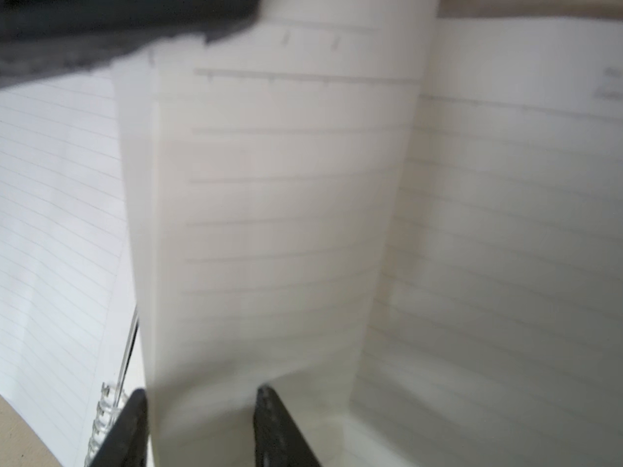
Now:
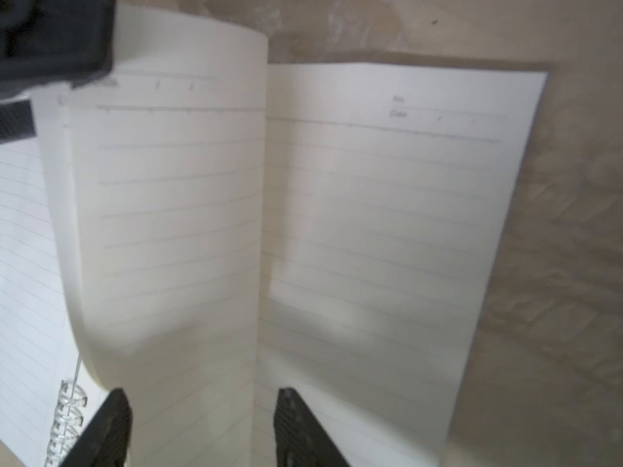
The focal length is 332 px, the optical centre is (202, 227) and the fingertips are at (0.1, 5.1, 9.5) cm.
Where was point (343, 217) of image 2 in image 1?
[499, 235]
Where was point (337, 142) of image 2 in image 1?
[500, 131]
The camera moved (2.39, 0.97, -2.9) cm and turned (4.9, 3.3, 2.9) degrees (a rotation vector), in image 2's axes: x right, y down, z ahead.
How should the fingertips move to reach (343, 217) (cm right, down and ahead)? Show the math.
Same point in image 1: (499, 235)
Lens distortion: small
With the camera's turn undone = (499, 235) rotated by (-4.9, -3.3, -2.9) degrees = (468, 249)
Parallax in x = 468 - 343 = 125 px
Pixels from centre = 468 - 202 = 266 px
Depth = (focal length * move right - pixels from centre * move ahead) / parallax = (332 * 2.39 - 266 * (-2.9)) / 125 = (793.48 - (-771.4)) / 125 = 1564.88 / 125 = 12.5 cm
Right of the camera = (x - centre x) * depth / focal length = (343 - 202) * 12.5 / 332 = 5.3 cm
Down from the camera = (y - centre y) * depth / focal length = (217 - 227) * 12.5 / 332 = -0.4 cm
From the fingertips = (right, down, depth) - fingertips = (5.3, -0.4, 12.5) - (0.1, 5.1, 9.5) = (5.2, -5.5, 3.0) cm
Between the fingers? no
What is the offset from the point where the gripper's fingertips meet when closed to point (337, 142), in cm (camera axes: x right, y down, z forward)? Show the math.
Same point in image 1: (500, 131)
Lens distortion: small
With the camera's turn undone = (500, 131) rotated by (-4.9, -3.3, -2.9) degrees = (457, 151)
Parallax in x = 457 - 337 = 120 px
Pixels from centre = 457 - 202 = 255 px
Depth = (focal length * move right - pixels from centre * move ahead) / parallax = (332 * 2.39 - 255 * (-2.9)) / 120 = (793.48 - (-739.5)) / 120 = 1532.98 / 120 = 12.8 cm
Right of the camera: about 5.2 cm
Down from the camera: about -3.1 cm
From the fingertips = (right, down, depth) - fingertips = (5.2, -3.1, 12.8) - (0.1, 5.1, 9.5) = (5.1, -8.2, 3.3) cm
Between the fingers? no
